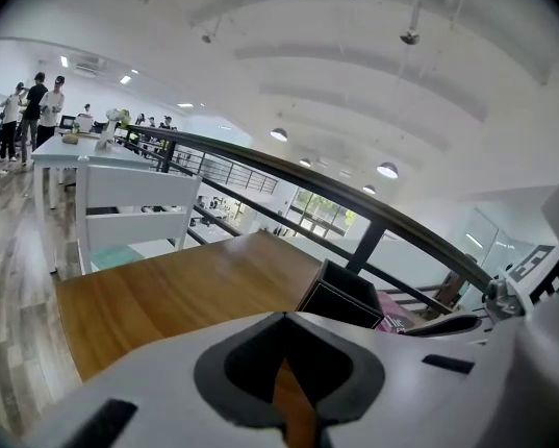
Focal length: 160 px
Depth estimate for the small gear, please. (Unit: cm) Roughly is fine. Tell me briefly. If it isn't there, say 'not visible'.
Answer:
not visible
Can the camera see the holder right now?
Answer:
Yes.
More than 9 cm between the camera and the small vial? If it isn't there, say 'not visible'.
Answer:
not visible
